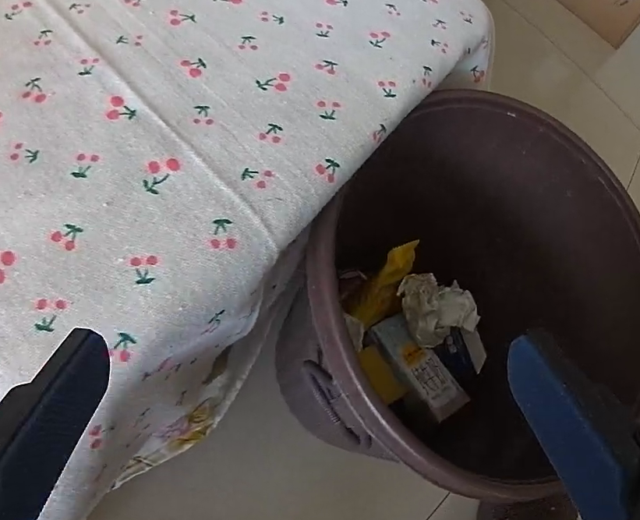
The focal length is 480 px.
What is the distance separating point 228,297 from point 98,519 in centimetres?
36.3

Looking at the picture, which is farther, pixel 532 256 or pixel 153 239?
pixel 532 256

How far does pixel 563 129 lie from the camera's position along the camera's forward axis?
1.047 ft

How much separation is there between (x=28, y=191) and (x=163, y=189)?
5.9cm

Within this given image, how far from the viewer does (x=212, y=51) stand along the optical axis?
22.5 cm

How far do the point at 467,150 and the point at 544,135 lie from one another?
0.063m

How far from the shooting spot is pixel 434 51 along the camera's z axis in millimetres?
266

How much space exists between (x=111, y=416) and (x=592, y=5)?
4.392 feet

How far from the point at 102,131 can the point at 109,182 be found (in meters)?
0.029

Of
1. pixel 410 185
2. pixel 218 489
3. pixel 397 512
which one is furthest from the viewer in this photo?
pixel 397 512

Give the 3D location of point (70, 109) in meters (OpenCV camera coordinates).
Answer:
(-0.115, -0.066, 0.190)

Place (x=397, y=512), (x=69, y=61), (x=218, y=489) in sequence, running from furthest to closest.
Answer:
(x=397, y=512) → (x=218, y=489) → (x=69, y=61)

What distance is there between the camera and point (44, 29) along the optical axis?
8.12 inches

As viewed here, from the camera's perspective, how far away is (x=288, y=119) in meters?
0.217

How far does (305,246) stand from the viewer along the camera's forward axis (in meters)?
0.238

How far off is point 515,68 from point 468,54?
639mm

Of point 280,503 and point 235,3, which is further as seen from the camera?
point 280,503

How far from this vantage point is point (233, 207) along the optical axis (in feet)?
0.624

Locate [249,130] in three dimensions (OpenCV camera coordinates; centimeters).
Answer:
(-3.2, -5.8, 20.8)

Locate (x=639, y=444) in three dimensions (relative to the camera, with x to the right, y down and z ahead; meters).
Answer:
(0.055, 0.034, 0.065)

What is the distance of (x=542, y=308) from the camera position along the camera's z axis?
41.3 centimetres

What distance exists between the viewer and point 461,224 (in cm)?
43.3

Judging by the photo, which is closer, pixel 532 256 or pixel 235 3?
pixel 235 3
